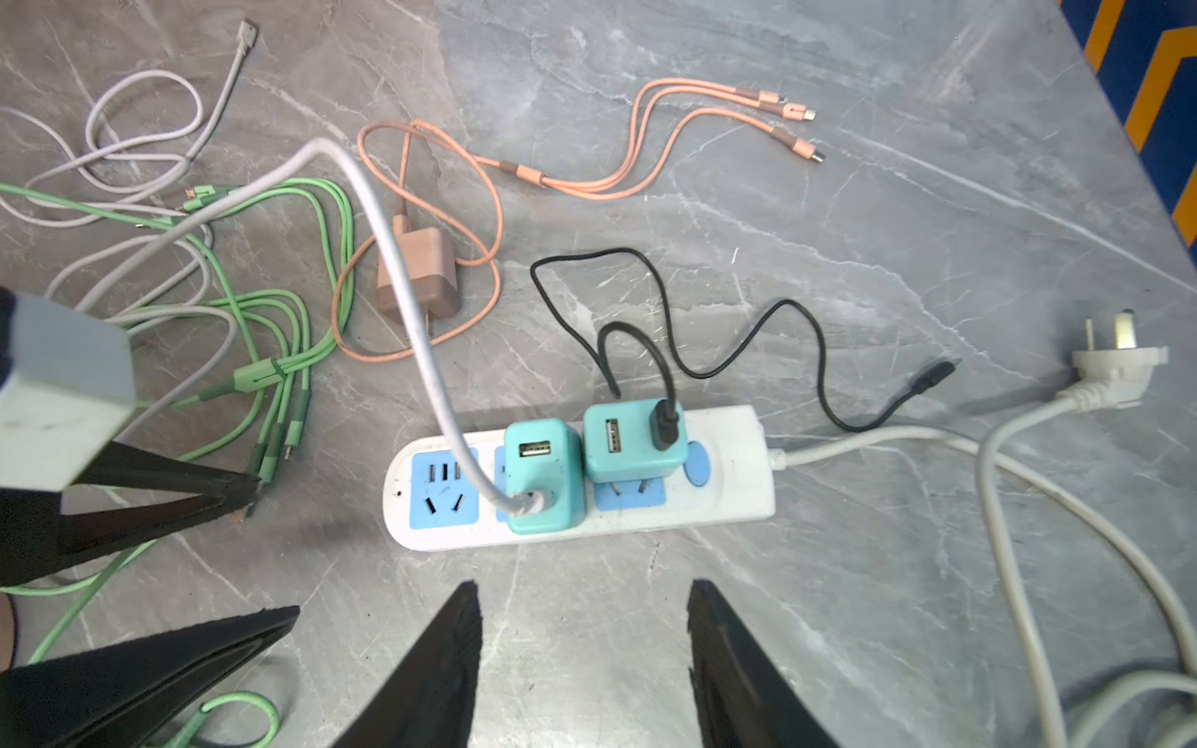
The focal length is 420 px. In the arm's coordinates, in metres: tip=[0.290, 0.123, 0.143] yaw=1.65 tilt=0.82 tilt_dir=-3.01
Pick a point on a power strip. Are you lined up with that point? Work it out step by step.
Power strip: pixel (732, 453)
Where the gripper would land, going straight down: (601, 562)
Error right in the image ≈ 0.064 m
Error up in the image ≈ 0.048 m
Image right, in the arm's axes = (cos(yaw), sin(yaw)) = (cos(1.65), sin(1.65)) = (-0.079, 0.997)
Image up, in the arm's axes = (-sin(yaw), cos(yaw)) = (-0.997, -0.079)
Move = error right * image right + error up * image up = 0.064 * (-0.079, 0.997) + 0.048 * (-0.997, -0.079) = (-0.053, 0.060) m
New position = tip + move = (0.290, 0.123) + (-0.053, 0.060) = (0.237, 0.183) m
Distance to move = sqrt((-0.053)^2 + 0.060^2) = 0.080 m
Lined up (within 0.02 m)? 0.080 >= 0.02, so no
